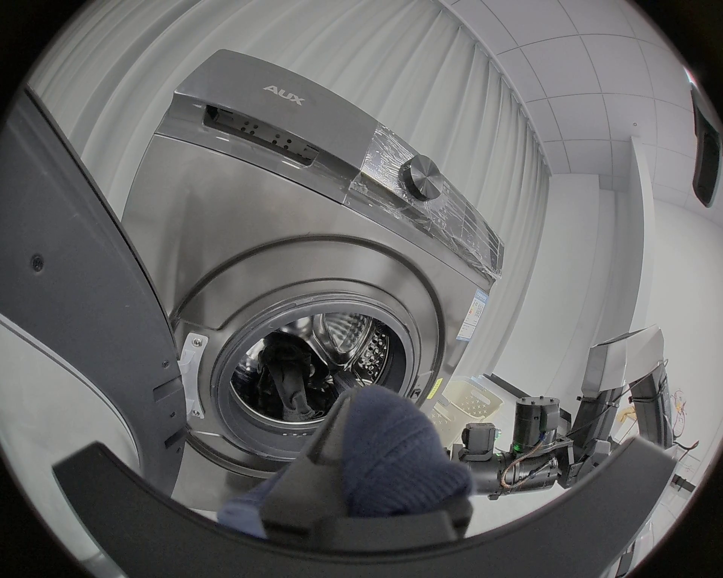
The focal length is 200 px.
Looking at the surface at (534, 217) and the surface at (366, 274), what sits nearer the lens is the surface at (366, 274).
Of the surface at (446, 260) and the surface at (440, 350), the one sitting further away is the surface at (440, 350).
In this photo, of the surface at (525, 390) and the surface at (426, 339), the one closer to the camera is the surface at (426, 339).
